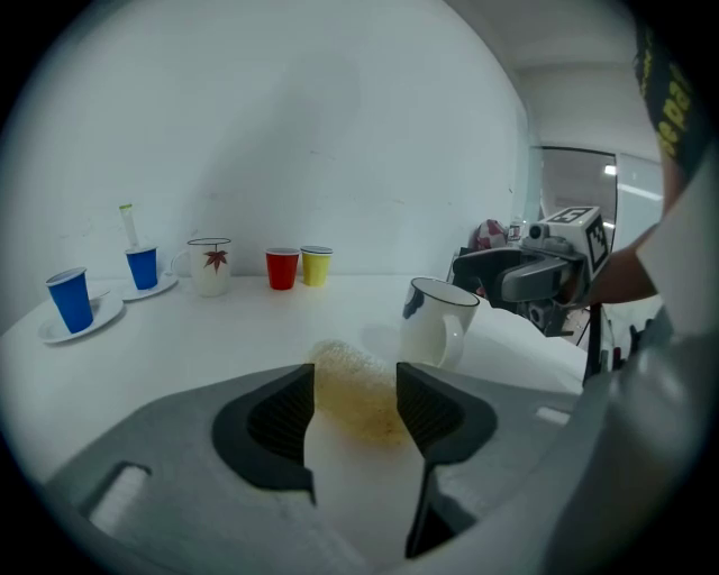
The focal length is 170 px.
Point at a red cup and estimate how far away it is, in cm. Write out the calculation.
Pixel: (281, 270)
Edge pixels: (266, 269), (297, 269)
Span in the image = 297 - 266 = 31 px
Actual span ≈ 6.1 cm
Depth = focal length * actual span / span in the image = 170 * 6.1 / 31 = 33.5 cm
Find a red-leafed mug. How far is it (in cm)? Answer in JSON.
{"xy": [209, 267], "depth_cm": 22.7}
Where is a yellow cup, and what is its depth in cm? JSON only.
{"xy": [316, 267], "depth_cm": 36.0}
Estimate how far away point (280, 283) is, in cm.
32.6
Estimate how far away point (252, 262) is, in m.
0.375
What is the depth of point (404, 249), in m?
0.582
